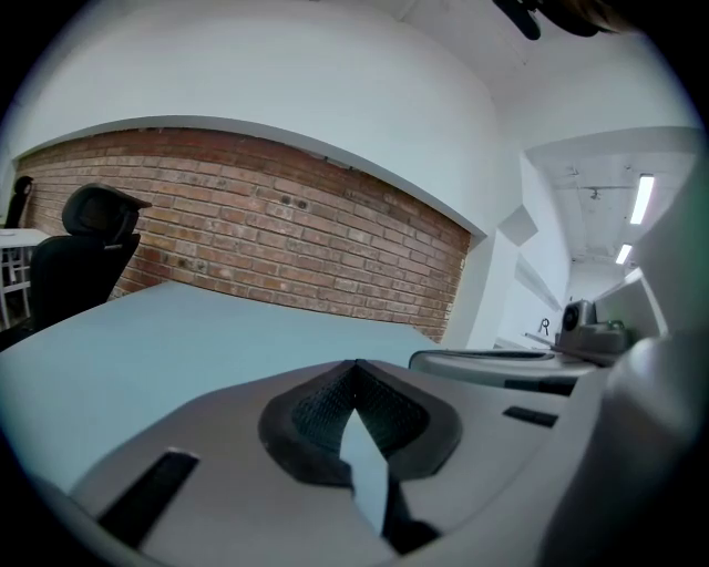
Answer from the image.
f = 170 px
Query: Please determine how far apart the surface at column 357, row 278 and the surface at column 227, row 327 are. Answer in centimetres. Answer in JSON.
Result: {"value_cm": 54.0}
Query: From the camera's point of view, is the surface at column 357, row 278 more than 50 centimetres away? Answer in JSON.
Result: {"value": true}
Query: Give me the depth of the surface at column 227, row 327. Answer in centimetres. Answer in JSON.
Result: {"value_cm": 38.3}
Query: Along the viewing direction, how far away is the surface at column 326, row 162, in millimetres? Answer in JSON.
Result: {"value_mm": 630}
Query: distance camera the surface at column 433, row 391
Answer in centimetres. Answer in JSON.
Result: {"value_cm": 6.2}
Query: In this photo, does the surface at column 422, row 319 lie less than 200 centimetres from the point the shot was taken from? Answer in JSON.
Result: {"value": true}
